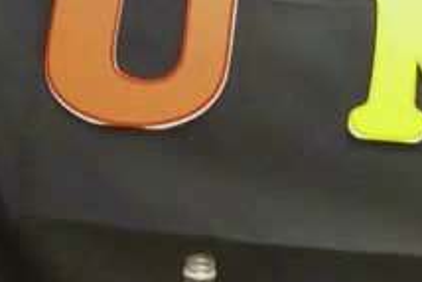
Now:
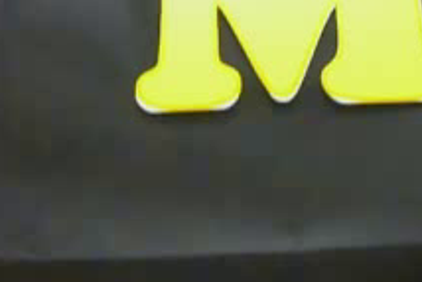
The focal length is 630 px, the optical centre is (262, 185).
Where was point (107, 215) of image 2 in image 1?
[315, 214]
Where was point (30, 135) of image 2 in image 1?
[262, 143]
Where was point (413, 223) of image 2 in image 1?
out of view
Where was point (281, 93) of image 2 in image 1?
out of view
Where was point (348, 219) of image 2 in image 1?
out of view
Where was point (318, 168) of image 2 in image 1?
out of view
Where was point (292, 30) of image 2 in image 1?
out of view
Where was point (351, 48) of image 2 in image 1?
out of view
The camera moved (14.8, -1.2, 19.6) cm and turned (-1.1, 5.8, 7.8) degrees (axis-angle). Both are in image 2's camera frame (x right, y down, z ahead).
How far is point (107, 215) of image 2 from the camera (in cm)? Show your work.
Match in image 1: (315, 214)
Lens distortion: too large to triangulate
Depth by eye ≈ 62.3 cm
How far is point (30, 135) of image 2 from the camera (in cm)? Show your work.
Match in image 1: (262, 143)
Lens distortion: too large to triangulate
Depth by eye ≈ 62.1 cm
